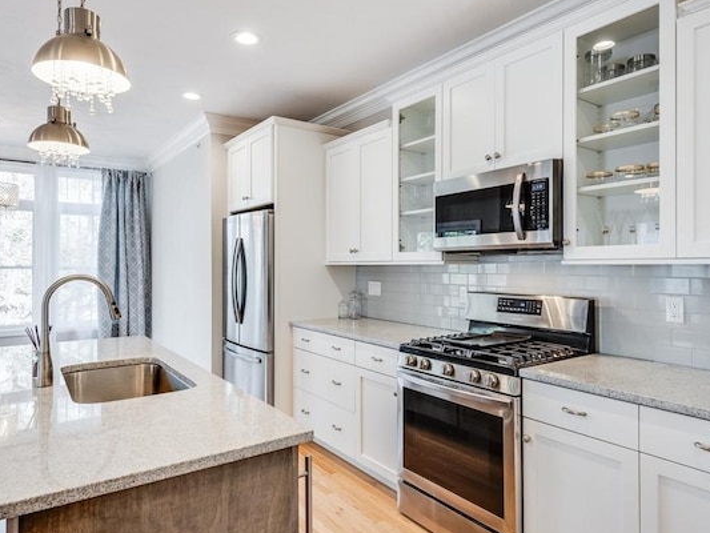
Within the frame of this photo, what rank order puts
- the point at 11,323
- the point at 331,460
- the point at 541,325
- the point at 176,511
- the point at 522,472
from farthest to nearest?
the point at 11,323 > the point at 331,460 > the point at 541,325 > the point at 522,472 > the point at 176,511

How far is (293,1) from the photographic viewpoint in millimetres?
2392

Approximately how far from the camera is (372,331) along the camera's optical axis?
3.15 meters

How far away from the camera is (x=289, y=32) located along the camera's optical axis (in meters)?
2.70

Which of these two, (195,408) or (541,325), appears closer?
(195,408)

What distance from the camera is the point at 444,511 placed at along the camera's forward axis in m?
2.31

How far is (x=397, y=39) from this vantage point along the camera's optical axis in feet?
9.11

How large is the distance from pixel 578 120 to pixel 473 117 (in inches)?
23.5

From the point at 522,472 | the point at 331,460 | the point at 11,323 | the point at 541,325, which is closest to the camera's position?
the point at 522,472

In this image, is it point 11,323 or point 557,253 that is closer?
point 557,253

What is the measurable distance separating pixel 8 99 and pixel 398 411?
3.85 meters

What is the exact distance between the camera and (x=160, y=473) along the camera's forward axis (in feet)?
3.45

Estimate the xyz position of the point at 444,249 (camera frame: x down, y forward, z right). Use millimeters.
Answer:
(-95, 2752, 510)

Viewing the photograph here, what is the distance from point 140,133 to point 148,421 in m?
4.21

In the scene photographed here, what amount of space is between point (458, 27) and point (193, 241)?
3082 mm

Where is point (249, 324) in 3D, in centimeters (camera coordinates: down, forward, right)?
(45, 375, -82)

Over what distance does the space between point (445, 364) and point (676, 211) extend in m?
1.13

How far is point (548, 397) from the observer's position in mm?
1921

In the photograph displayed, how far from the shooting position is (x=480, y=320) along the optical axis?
9.41 ft

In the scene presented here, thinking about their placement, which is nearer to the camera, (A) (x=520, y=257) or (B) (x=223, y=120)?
(A) (x=520, y=257)

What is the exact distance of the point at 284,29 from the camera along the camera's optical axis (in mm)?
2673

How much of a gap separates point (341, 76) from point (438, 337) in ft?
6.27

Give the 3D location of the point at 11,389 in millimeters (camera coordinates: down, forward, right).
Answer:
(432, 1693, -1205)
